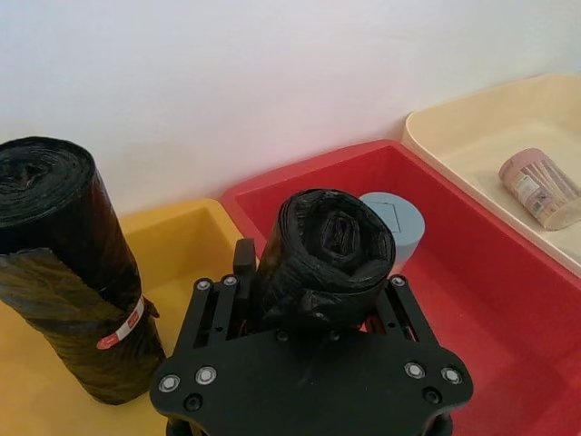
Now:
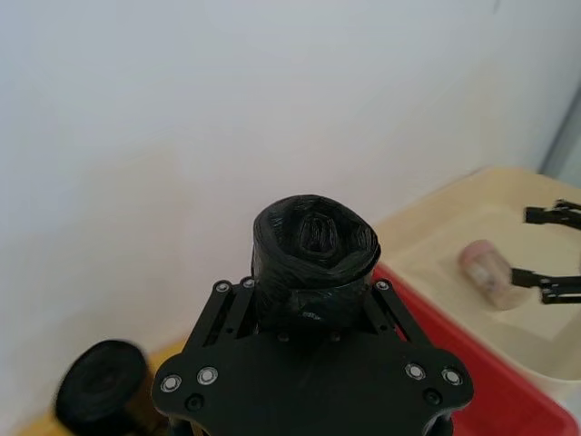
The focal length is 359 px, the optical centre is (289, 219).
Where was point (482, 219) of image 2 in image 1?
[527, 138]
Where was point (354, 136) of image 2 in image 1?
out of view
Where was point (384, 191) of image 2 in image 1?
[435, 66]
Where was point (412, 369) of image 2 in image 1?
on the gripper
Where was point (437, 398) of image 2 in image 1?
on the gripper
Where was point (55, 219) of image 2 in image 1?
out of view
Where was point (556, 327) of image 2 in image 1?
out of view
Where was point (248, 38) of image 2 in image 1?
out of view
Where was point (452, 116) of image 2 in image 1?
out of view
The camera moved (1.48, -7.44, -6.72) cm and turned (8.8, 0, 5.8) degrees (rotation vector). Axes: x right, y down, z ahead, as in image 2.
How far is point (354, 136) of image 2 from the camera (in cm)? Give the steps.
In image 1: out of view, so can't triangulate
Depth by eye ~ 34.6 cm
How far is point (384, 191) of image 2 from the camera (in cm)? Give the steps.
In image 1: (435, 66)
Lens distortion: small
Without the rotation = (435, 66) rotated by (-8.8, 0, -5.8) degrees = (415, 115)
Parallax in y = 115 - 191 = -76 px
Pixels from centre = 115 - 219 = -104 px
Depth = (focal length * move down - pixels from centre * move ahead) / parallax = (359 * (-7.44) - (-104) * (-6.72)) / (-76) = (-2670.96 - 698.88) / (-76) = -3369.84 / (-76) = 44.3 cm
